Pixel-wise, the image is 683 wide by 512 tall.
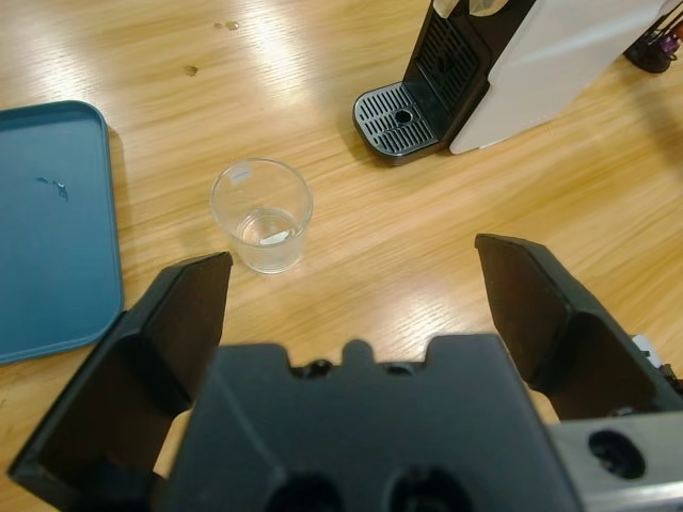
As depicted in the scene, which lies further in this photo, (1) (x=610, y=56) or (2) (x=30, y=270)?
(1) (x=610, y=56)

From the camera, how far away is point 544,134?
0.406 metres

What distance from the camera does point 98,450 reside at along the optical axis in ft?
0.201

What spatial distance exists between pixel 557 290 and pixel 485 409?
4.6cm

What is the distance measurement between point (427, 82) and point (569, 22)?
125 millimetres

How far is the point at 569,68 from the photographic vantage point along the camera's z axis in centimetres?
29.6

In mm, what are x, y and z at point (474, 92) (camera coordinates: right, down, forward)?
(111, -163, 280)

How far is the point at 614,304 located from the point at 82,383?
0.461 m

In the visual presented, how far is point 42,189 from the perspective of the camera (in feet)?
0.930

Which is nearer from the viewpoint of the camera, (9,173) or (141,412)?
(141,412)

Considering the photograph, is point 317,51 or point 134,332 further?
point 317,51

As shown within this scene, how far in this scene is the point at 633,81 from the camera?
1.540ft

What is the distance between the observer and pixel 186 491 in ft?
0.132

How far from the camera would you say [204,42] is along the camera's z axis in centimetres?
35.7

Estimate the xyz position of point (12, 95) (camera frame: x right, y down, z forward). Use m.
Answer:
(-0.340, -0.183, 0.302)

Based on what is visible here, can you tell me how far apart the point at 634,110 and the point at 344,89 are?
43.1cm

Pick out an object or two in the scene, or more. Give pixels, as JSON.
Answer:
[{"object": "clear glass", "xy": [263, 214]}]

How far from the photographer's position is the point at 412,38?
0.412 m
